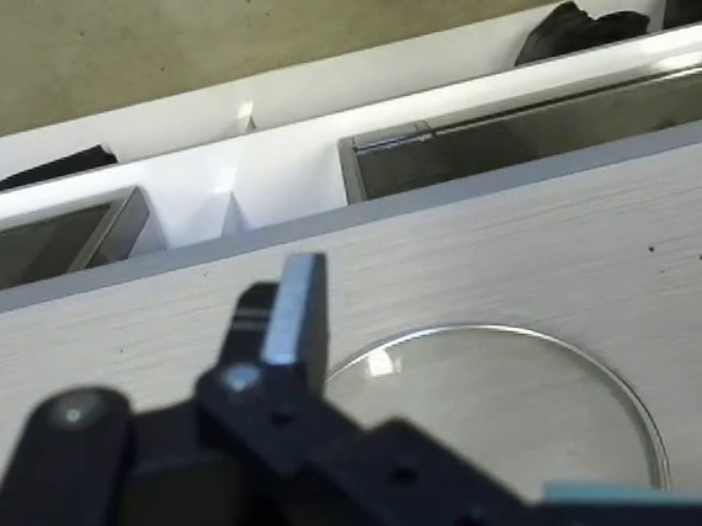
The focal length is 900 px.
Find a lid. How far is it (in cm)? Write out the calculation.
Position in the image: (501, 389)
Endpoints: (378, 345), (668, 475)
Size in the image = sqrt((668 - 378)^2 + (475 - 345)^2) = 318 px
Physical size ≈ 19.5 cm
Distance = focal length * physical size / size in the image = 900 * 19.5 / 318 = 55.2 cm
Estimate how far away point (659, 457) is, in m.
0.541
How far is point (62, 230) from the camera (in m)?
0.783
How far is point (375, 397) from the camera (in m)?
0.519
